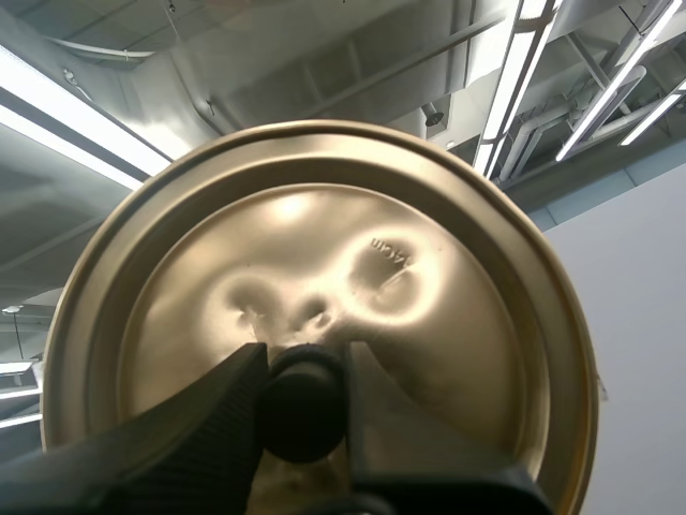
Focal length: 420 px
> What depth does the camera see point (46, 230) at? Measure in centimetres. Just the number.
219
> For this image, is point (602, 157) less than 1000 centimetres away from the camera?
Yes
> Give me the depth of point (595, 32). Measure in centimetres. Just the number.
277
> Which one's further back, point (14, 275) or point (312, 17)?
point (14, 275)
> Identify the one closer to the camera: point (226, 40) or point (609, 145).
point (226, 40)
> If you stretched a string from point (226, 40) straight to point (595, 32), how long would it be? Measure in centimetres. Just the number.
251
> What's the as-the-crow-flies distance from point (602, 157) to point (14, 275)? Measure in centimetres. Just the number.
531
